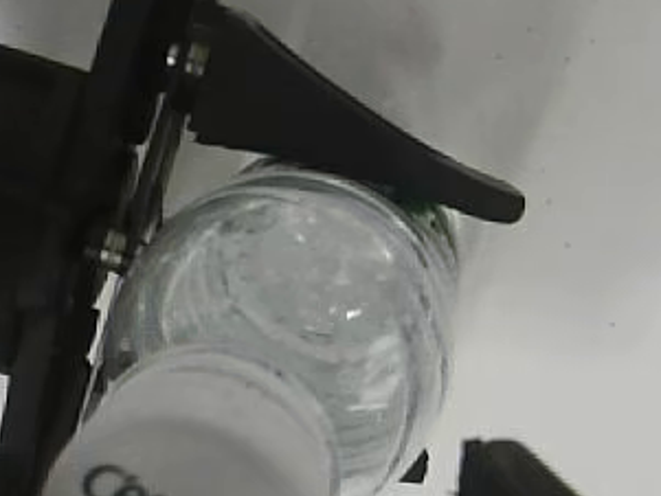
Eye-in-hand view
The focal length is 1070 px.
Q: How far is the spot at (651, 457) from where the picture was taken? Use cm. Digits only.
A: 28.0
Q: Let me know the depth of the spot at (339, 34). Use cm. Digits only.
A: 27.6
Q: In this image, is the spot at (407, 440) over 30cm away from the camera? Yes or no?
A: no
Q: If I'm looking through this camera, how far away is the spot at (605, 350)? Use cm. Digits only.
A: 27.7
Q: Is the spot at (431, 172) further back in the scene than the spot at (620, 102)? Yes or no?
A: no
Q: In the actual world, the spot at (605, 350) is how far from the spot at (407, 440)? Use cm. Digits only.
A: 12.9
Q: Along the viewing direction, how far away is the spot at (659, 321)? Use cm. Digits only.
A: 27.3
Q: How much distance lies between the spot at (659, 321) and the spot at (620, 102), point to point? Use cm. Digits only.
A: 5.5
